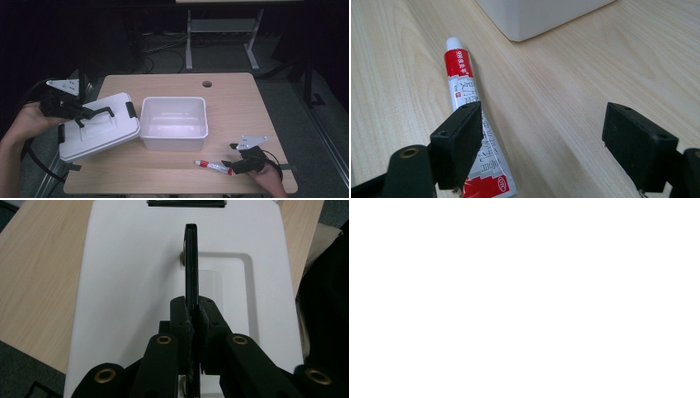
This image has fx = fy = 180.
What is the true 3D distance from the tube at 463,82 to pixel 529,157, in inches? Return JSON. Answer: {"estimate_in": 2.9}
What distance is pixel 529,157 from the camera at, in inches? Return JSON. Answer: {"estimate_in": 5.0}
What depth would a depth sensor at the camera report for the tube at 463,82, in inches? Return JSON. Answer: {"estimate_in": 5.3}
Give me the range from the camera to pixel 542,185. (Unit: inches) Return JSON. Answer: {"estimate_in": 4.7}
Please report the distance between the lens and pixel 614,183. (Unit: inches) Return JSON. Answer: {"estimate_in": 4.8}
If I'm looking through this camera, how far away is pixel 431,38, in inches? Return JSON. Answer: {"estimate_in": 7.1}
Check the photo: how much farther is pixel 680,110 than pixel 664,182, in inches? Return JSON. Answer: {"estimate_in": 3.2}
